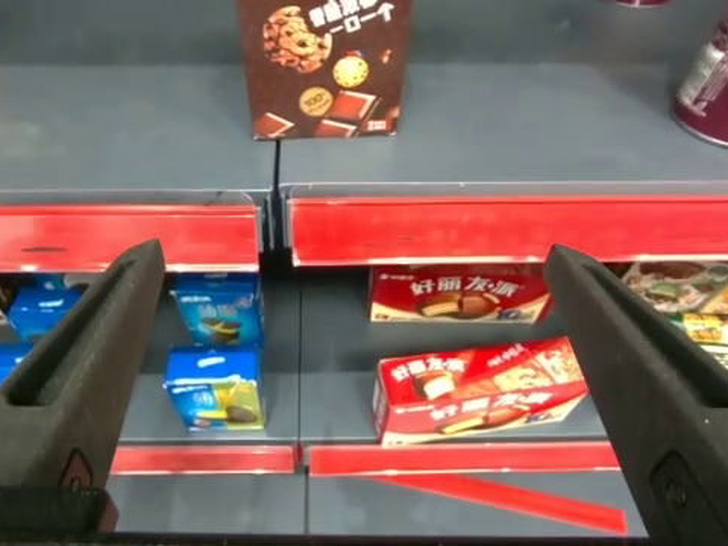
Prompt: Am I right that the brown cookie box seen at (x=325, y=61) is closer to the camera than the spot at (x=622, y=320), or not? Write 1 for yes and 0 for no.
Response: 0

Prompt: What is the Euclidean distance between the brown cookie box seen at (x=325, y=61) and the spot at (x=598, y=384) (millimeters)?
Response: 231 mm

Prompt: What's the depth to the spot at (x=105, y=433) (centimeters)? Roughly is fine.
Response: 9 cm

